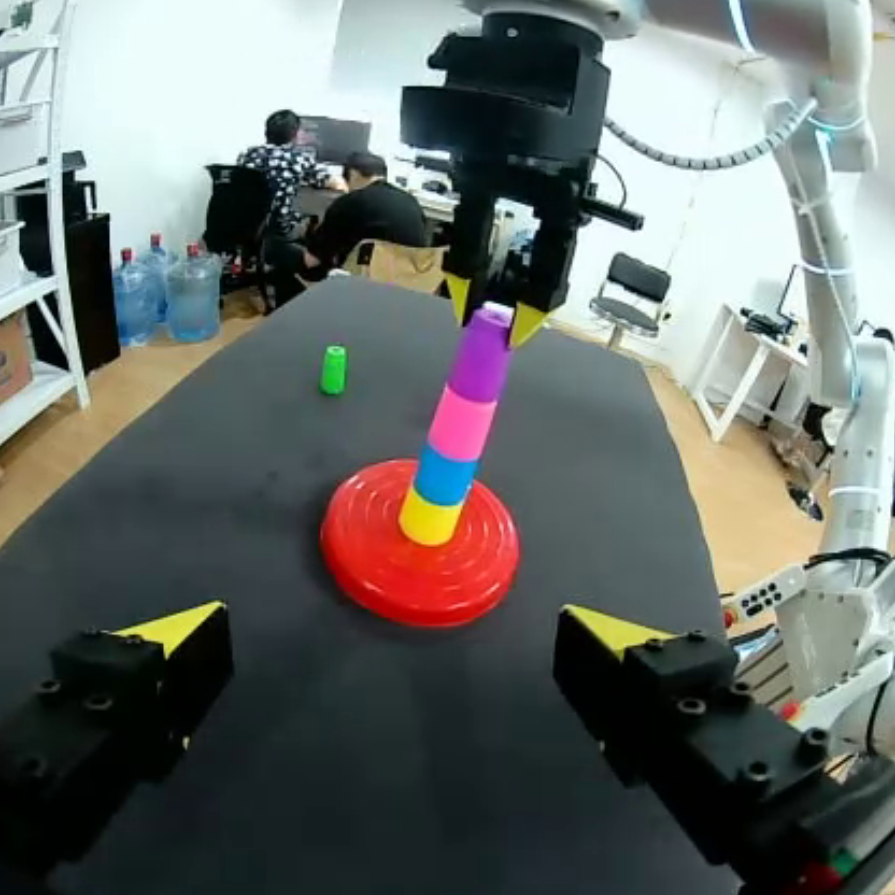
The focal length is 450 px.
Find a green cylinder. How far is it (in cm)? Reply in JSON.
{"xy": [334, 360], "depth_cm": 53.5}
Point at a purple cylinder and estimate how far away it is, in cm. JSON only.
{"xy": [482, 356], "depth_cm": 27.4}
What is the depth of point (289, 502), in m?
0.406
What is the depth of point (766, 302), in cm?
206.0
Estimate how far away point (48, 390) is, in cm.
130.1
